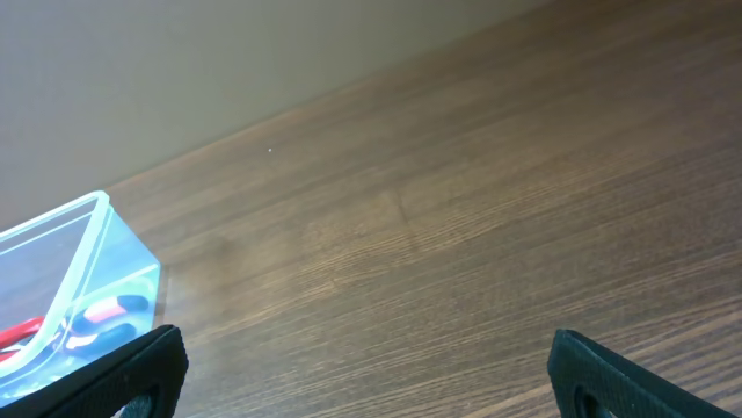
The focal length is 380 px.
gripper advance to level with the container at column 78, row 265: 6.1 inches.
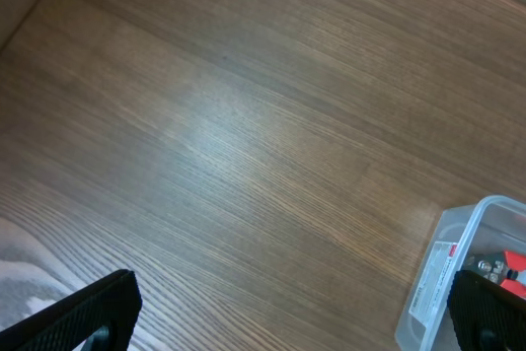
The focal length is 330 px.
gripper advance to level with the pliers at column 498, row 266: 8.0 inches.
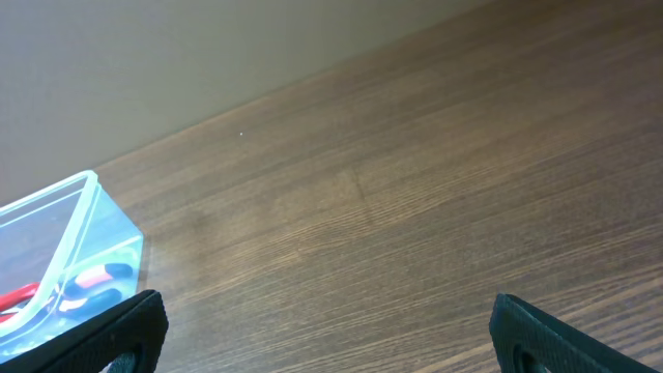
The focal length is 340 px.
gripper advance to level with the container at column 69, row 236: 6.0 inches.
